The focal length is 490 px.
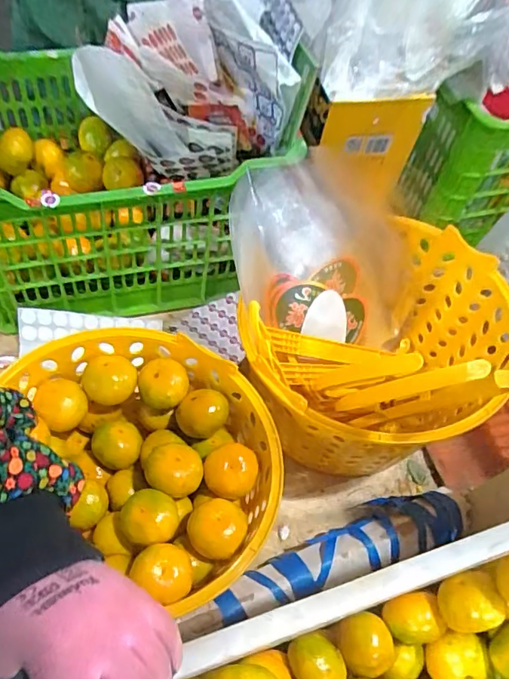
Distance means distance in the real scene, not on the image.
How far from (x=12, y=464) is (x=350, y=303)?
62.8cm

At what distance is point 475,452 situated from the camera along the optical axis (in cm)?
76.5

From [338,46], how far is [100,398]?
538 millimetres

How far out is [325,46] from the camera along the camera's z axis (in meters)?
0.76

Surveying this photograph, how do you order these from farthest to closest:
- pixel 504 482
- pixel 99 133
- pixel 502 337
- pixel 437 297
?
pixel 99 133, pixel 437 297, pixel 502 337, pixel 504 482

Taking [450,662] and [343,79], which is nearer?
[450,662]

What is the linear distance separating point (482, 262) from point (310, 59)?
12.90 inches

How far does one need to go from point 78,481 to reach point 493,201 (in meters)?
0.91

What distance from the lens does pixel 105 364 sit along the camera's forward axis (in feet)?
1.88

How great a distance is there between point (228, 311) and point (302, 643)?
0.54 metres

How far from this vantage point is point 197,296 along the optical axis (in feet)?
2.91

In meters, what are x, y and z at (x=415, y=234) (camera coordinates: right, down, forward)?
(0.212, -0.120, 0.762)

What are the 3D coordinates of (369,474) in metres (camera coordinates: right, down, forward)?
(0.171, 0.215, 0.731)

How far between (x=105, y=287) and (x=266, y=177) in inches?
11.82

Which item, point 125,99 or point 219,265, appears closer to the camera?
point 125,99

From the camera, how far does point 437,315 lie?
2.607 ft

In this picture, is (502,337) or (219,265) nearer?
(502,337)

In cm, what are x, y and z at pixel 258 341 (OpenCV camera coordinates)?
(0.0, 1.5, 60.0)

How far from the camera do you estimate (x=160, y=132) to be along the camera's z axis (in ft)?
2.53

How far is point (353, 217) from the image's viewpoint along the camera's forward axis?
0.76 m

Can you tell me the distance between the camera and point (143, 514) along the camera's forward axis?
47.1 cm

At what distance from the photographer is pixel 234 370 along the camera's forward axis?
57.3 cm

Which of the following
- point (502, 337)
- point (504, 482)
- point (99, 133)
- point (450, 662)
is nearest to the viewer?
point (450, 662)
